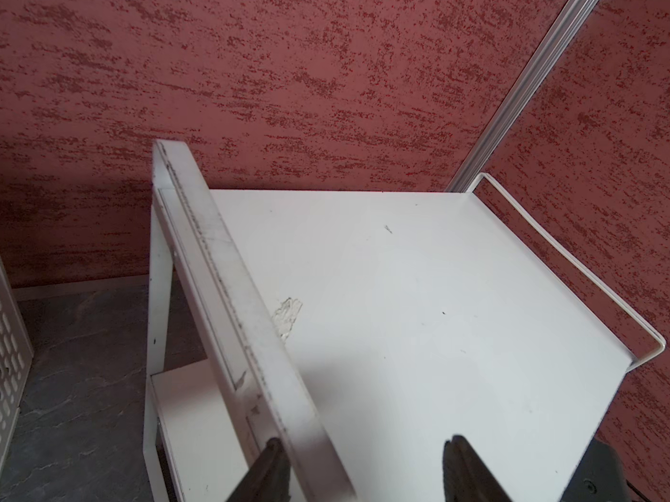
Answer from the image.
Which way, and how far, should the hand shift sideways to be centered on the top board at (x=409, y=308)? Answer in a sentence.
It comes to 24 millimeters to the right.

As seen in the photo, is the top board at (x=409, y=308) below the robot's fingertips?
No.

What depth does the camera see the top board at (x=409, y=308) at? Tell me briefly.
Roughly 180 millimeters from the viewpoint.

